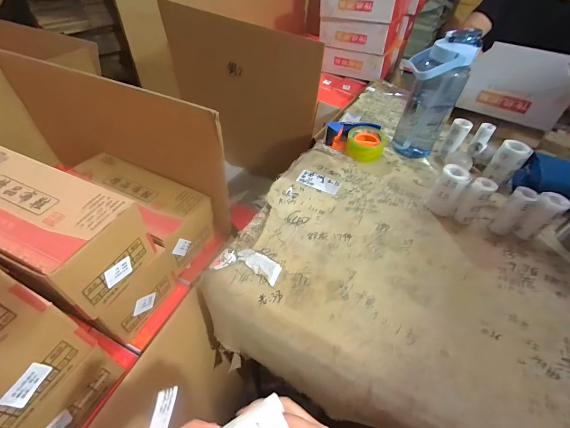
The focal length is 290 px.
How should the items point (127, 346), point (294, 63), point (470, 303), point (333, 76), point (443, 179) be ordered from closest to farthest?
point (127, 346) < point (470, 303) < point (443, 179) < point (294, 63) < point (333, 76)

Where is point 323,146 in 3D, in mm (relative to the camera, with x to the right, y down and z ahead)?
(111, -195, 826)

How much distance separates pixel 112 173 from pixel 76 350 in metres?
0.38

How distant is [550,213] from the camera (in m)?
0.57

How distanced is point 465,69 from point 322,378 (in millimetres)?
727

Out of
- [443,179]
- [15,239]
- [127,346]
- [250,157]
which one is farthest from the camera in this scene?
[250,157]

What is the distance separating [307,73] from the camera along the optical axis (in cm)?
109.0

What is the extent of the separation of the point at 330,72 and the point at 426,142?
816 mm

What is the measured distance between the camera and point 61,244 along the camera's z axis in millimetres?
345

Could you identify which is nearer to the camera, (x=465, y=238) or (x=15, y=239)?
(x=15, y=239)

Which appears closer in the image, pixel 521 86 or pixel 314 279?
pixel 314 279

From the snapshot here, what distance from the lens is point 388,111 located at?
3.376 ft

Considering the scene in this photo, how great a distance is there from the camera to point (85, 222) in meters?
0.36

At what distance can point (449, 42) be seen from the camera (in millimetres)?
630

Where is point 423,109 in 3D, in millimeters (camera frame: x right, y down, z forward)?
(363, -273, 752)

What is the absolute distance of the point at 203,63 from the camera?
1.07 metres

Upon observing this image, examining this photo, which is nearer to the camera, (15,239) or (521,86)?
(15,239)

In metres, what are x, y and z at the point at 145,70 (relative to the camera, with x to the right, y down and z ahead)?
(-1.111, -1.146, 2.285)

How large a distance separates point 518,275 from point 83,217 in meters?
0.75

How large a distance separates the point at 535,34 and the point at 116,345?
6.104ft

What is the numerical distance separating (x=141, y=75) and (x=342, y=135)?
2.19 m

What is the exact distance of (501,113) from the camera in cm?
89.9

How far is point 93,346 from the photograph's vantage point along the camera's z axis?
1.211 feet
